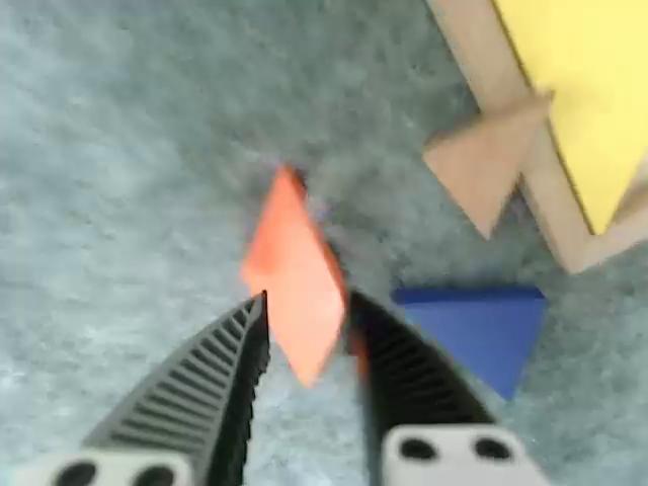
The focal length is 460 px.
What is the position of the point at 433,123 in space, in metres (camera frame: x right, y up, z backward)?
(0.030, 0.032, -0.123)

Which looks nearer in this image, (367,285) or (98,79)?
(98,79)

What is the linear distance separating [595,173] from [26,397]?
0.619 ft

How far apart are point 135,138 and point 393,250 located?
0.08 meters

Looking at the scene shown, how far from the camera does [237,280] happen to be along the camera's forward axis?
140 millimetres

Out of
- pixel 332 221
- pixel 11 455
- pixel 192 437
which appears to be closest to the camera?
pixel 192 437

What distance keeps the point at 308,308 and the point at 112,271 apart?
0.191 feet

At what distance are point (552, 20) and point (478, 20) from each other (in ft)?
0.06

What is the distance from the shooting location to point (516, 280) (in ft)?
0.49

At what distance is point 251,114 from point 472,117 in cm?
5.9

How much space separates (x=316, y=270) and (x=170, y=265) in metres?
0.04

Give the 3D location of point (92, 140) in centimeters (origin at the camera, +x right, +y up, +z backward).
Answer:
(-5.9, 2.6, -11.8)

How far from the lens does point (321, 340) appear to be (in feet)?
0.46

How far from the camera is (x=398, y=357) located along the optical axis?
10.0 cm

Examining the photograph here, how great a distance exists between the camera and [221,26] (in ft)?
0.36

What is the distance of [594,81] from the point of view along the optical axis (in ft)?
0.37

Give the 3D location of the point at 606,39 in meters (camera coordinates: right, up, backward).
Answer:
(0.067, 0.048, -0.108)

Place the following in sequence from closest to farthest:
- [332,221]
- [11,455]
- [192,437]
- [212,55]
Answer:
1. [192,437]
2. [212,55]
3. [332,221]
4. [11,455]

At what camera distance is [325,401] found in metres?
0.17

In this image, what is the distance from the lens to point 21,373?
0.15 meters

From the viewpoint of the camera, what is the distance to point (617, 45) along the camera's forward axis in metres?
0.11

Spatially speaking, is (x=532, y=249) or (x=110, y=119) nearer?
(x=110, y=119)

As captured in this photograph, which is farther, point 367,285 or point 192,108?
point 367,285
